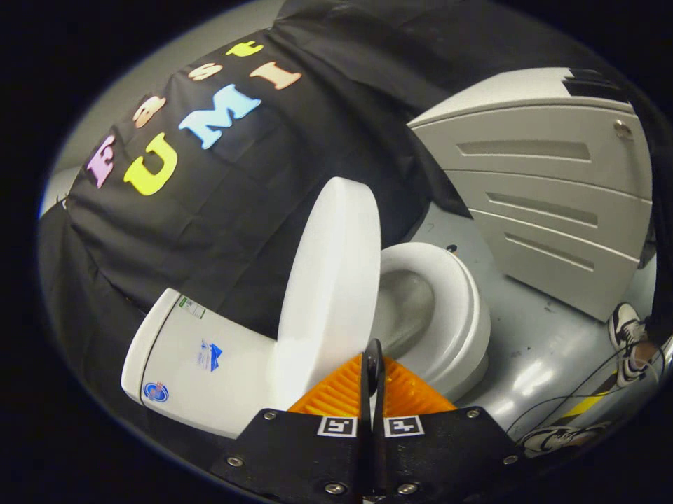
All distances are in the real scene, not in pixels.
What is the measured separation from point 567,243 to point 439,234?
0.888m

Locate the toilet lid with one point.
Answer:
(331,280)

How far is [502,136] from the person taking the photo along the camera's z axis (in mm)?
206

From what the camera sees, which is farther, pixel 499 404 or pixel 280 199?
pixel 280 199

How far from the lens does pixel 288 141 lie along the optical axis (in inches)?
37.79

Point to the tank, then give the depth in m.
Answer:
(201, 357), 0.337 m

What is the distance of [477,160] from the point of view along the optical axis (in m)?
0.300

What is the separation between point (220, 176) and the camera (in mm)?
902

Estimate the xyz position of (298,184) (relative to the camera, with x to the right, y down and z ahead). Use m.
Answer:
(-0.190, -0.370, 1.037)

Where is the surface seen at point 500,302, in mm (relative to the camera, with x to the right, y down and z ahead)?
(542, 196, 591)

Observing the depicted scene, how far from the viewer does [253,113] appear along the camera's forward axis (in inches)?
33.69

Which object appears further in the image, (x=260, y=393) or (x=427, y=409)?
(x=260, y=393)

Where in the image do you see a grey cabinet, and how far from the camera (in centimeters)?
(545, 183), 19.9 centimeters

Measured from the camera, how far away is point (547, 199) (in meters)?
0.218

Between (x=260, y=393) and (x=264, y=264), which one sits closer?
(x=260, y=393)

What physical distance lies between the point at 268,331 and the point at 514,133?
4.462ft

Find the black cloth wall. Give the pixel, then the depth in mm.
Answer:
[215, 209], 932 mm

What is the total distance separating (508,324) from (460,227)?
0.671m

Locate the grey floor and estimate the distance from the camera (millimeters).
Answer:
[537,351], 374 millimeters

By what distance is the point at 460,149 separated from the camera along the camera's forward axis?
311 mm

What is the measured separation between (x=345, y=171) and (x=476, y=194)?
2.656 feet

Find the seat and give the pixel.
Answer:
(460, 308)

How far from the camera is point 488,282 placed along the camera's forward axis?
2.255 feet
